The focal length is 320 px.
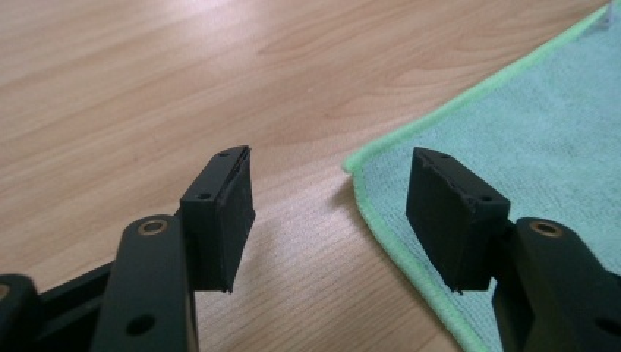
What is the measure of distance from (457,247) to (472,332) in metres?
0.068

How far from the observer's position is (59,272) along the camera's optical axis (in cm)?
12.5

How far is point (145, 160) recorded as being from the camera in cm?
14.7

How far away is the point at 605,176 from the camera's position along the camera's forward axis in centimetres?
15.4

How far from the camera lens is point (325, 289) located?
4.98 inches

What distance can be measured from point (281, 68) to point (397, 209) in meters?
0.097

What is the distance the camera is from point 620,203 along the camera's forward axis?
5.83 inches

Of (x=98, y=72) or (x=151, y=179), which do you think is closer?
(x=151, y=179)

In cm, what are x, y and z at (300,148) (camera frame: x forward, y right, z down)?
(15.3, -0.5, -1.3)

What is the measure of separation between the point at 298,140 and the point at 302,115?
1.5cm

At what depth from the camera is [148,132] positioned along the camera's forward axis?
0.153m

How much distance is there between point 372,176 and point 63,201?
0.450 feet

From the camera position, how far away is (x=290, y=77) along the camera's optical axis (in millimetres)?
172

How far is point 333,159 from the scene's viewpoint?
15.2 cm

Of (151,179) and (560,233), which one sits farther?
(151,179)

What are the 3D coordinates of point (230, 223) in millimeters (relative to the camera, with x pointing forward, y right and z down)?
(80, -20, 12)

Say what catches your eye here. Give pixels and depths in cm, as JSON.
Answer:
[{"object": "green cloth", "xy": [513, 138], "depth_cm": 16.1}]

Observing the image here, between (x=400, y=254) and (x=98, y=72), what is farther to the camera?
(x=98, y=72)
